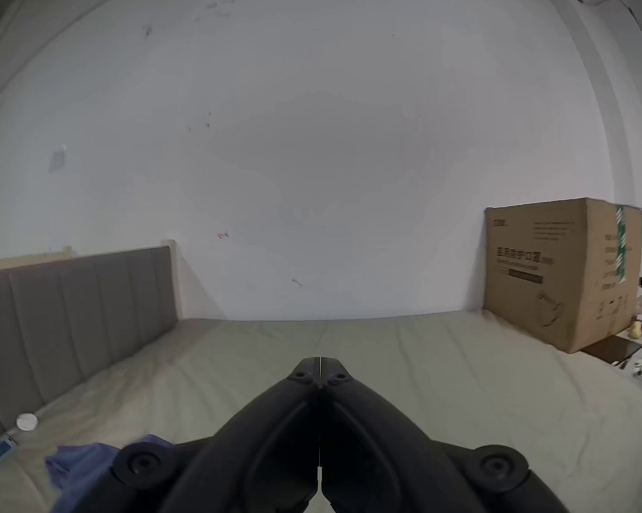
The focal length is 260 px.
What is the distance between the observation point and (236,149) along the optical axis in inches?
42.71

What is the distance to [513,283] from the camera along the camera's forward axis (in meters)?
0.898

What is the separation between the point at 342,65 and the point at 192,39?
36.36 inches

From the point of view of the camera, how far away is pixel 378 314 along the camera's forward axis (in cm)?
115.3

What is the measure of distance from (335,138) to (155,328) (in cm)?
112.6

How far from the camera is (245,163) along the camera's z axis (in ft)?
3.580

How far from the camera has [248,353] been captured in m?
0.793

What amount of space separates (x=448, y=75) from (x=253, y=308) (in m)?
1.542

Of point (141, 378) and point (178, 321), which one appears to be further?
point (178, 321)

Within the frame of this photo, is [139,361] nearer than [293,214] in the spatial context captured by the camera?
Yes

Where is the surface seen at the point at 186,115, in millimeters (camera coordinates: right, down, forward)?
(-691, -713, 1069)

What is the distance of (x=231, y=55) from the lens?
1.034 meters

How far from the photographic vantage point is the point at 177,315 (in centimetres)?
109.8

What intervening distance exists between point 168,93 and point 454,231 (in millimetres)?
1654

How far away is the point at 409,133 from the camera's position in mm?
1061

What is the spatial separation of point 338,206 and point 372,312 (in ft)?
1.647

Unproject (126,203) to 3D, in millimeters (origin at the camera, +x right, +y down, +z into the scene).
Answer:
(-1048, -277, 1111)

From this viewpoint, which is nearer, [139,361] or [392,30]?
[139,361]

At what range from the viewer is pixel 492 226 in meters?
1.059

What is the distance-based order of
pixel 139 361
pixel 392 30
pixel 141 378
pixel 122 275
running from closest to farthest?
pixel 141 378 → pixel 139 361 → pixel 122 275 → pixel 392 30

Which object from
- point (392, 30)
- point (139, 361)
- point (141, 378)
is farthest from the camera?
point (392, 30)

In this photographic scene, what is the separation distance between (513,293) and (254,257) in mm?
1154

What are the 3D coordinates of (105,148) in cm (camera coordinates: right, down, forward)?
(-128.5, -63.3, 108.1)
